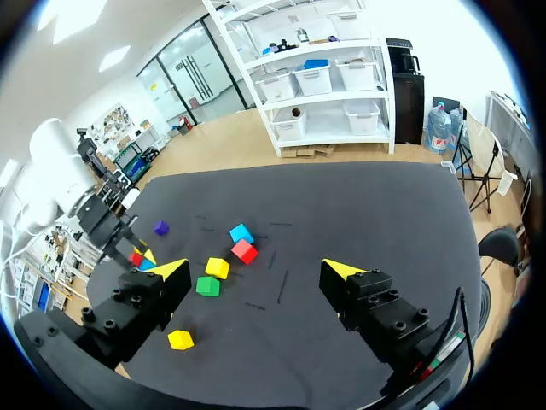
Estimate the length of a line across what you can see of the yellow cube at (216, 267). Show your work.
Physical size: about 3.9 cm
Opposite edges: (207, 264), (228, 271)
Apparent size = sqrt((228 - 207)^2 + (271 - 264)^2) = 22 px
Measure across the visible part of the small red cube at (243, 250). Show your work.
Physical size: about 3.9 cm
Opposite edges: (237, 243), (252, 259)
Apparent size = sqrt((252 - 237)^2 + (259 - 243)^2) = 22 px
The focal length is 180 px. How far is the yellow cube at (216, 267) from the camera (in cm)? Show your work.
Distance from the camera = focal length * physical size / apparent size = 180 * 3.9 / 22 = 31.9 cm
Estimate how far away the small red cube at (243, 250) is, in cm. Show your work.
Distance from the camera = focal length * physical size / apparent size = 180 * 3.9 / 22 = 31.9 cm
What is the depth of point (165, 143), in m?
4.15
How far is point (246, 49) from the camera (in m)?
2.19
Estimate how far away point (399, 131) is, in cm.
118.0
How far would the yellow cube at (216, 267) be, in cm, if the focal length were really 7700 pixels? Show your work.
Distance from the camera = focal length * physical size / apparent size = 7700 * 3.9 / 22 = 1365.0 cm
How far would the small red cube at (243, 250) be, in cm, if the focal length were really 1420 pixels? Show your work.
Distance from the camera = focal length * physical size / apparent size = 1420 * 3.9 / 22 = 251.7 cm
